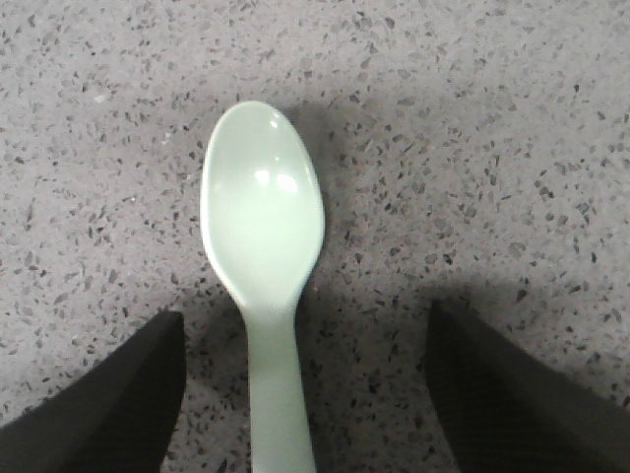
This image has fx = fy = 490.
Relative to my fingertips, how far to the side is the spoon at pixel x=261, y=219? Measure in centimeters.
1.1 cm left
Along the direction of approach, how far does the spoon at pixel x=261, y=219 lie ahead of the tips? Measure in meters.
0.021 m
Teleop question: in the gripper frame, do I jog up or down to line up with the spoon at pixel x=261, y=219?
up
